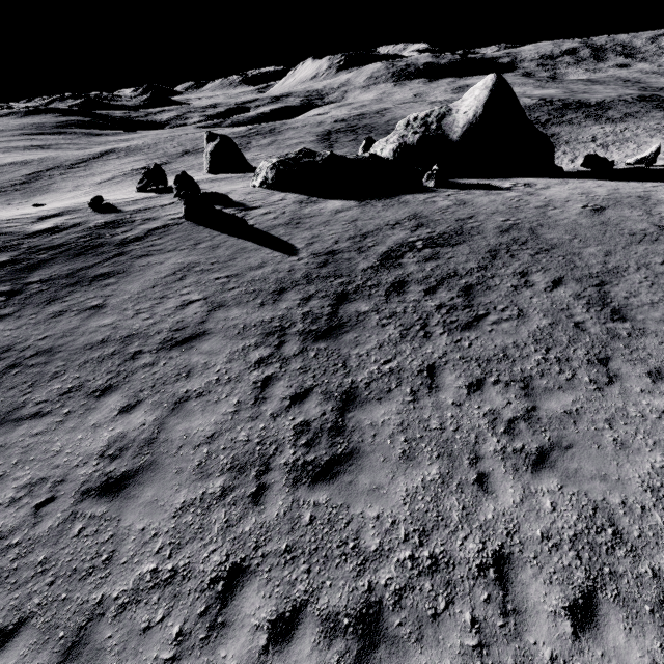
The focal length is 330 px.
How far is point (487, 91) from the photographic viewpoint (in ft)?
81.0

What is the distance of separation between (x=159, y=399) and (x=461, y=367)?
7.47m

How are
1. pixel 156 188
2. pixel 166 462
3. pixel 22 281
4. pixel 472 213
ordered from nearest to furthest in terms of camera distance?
pixel 166 462 < pixel 22 281 < pixel 472 213 < pixel 156 188

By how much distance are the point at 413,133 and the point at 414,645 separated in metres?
30.1

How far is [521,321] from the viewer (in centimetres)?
944

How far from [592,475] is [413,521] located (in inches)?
134

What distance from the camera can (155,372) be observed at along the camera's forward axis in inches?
347

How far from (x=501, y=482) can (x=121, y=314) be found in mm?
11603

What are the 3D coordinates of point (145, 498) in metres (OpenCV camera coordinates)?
(-3.51, 3.14, 6.27)

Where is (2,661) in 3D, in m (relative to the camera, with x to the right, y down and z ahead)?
(-4.58, 4.58, 4.62)

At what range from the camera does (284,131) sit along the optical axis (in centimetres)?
6531

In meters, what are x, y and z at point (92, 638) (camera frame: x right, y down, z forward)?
(-3.41, 4.37, 4.73)

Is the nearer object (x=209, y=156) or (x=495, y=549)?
(x=495, y=549)

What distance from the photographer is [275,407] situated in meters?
7.71

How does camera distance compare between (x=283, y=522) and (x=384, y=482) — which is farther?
(x=384, y=482)

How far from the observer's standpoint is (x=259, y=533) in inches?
222

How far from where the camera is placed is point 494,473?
20.2 feet

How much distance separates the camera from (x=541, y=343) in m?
8.68

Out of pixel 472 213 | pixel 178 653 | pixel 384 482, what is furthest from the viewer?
pixel 472 213

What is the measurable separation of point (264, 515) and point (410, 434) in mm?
3222

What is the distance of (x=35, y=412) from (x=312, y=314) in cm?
740

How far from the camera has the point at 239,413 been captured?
7.65m

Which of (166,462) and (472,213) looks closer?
(166,462)
